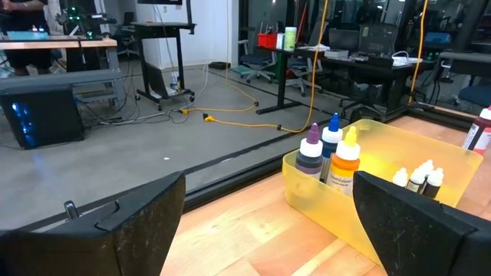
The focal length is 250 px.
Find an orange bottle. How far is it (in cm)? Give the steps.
Pixel: (345, 160)
Edges: (332, 156), (359, 163)
Apparent span = sqrt((359 - 332)^2 + (163 - 156)^2) = 28 px
Physical span ≈ 3.2 cm
Depth = focal length * physical span / apparent span = 250 * 3.2 / 28 = 28.6 cm
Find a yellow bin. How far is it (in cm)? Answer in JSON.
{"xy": [396, 149], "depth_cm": 45.2}
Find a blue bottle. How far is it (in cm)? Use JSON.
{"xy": [331, 133], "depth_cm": 34.4}
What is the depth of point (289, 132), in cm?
252.0
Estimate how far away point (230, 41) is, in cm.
433.8
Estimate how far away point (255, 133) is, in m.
2.499
